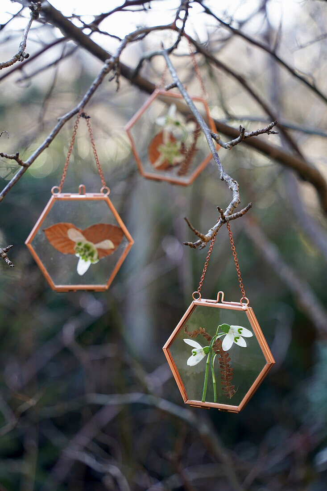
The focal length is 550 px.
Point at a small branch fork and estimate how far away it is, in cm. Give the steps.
Pixel: (216, 158)
Endpoints: (166, 51), (225, 222)
Size in pixels = √((225 − 166)² + (222 − 51)²) = 181 px
Physical size ≈ 16.0 cm
Depth = focal length × physical size / size in pixels = 550 × 16.0 / 181 = 48.6 cm
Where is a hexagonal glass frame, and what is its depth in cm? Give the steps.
Pixel: (233, 359)
Endpoints: (209, 300), (229, 411)
Size in pixels = √((229 − 209)² + (411 − 300)²) = 113 px
Physical size ≈ 11.5 cm
Depth = focal length × physical size / size in pixels = 550 × 11.5 / 113 = 56.0 cm
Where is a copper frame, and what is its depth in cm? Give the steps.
Pixel: (257, 334)
Endpoints: (220, 291), (221, 410)
Size in pixels = √((221 − 220)² + (410 − 291)²) = 119 px
Physical size ≈ 12.0 cm
Depth = focal length × physical size / size in pixels = 550 × 12.0 / 119 = 55.5 cm
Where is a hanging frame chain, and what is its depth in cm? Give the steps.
Pixel: (236, 265)
Endpoints: (226, 221), (241, 304)
Size in pixels = √((241 − 226)² + (304 − 221)²) = 84 px
Physical size ≈ 8.5 cm
Depth = focal length × physical size / size in pixels = 550 × 8.5 / 84 = 55.7 cm
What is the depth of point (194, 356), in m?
0.567
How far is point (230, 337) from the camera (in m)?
0.560
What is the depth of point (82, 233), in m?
0.678
